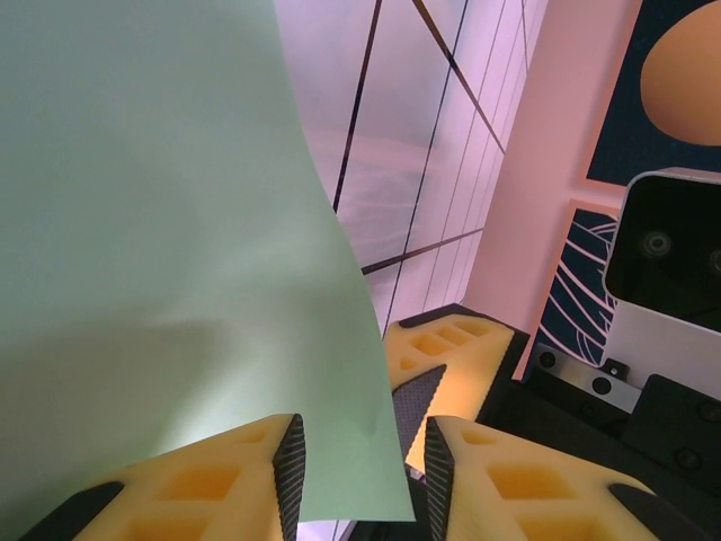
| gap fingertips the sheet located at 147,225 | 0.059 metres |
